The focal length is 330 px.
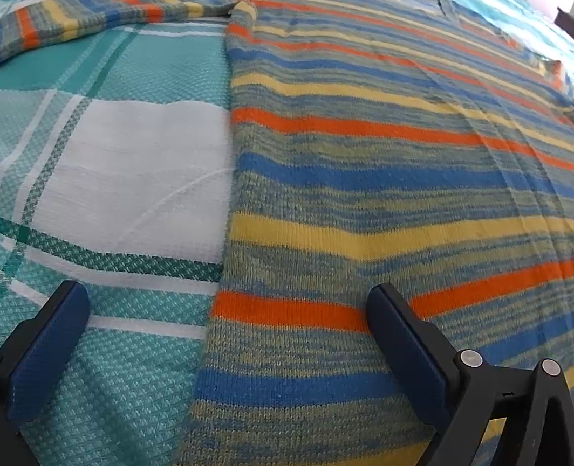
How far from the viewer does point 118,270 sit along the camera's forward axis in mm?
90

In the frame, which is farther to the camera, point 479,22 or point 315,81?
point 479,22

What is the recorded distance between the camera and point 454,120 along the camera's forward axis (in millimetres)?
171

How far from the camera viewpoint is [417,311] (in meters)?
0.103

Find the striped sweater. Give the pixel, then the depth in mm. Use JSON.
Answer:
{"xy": [392, 138], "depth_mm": 148}

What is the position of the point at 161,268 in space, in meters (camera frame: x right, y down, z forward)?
(-0.037, 0.011, 0.093)

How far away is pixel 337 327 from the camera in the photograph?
0.310 ft

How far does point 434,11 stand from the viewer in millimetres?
318

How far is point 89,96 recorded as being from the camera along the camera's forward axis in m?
0.131

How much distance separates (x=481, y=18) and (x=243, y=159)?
487 mm

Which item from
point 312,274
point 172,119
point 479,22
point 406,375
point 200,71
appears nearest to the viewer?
point 406,375

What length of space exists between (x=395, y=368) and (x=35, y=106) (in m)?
0.187

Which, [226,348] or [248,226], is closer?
[226,348]

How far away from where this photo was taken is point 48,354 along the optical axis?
0.063m

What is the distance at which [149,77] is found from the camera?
146 mm

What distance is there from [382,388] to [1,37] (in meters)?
0.313

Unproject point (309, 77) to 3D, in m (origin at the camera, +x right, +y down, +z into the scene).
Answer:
(0.015, -0.083, 0.165)

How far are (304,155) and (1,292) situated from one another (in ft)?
0.396
